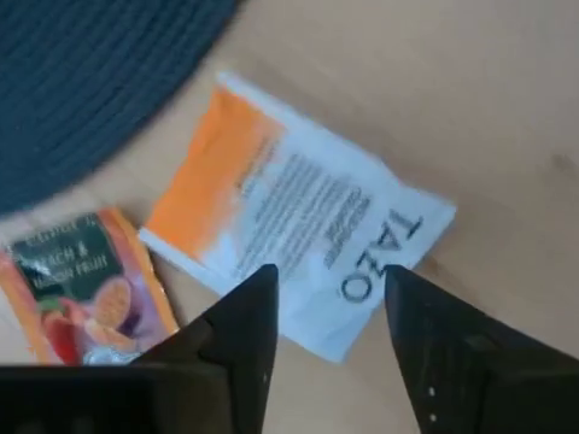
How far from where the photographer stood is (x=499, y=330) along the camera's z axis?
2.56 inches

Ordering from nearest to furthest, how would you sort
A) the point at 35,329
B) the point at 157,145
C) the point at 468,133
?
the point at 468,133, the point at 157,145, the point at 35,329

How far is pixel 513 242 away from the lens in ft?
0.380

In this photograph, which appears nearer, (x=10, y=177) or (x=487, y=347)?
(x=487, y=347)

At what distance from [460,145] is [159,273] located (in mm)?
110

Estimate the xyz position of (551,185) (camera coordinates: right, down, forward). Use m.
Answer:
(0.076, -0.009, 0.110)

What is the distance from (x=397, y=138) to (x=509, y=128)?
0.032 metres

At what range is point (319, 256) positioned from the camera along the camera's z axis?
0.410 ft

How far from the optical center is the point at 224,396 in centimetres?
4.7

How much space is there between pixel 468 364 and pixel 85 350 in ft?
0.485

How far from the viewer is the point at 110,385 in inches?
1.37

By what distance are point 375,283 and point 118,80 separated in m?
0.109

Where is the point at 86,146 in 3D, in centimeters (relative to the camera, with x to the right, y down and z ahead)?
(-7.2, -2.5, 14.2)

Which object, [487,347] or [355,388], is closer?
[487,347]

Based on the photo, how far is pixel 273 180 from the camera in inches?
4.82

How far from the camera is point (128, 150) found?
0.459 feet

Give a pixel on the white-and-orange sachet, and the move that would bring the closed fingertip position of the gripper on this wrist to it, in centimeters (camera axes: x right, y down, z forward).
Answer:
(294, 229), offset (-1.3, -1.4, 1.6)

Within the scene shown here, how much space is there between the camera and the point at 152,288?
14.4 centimetres
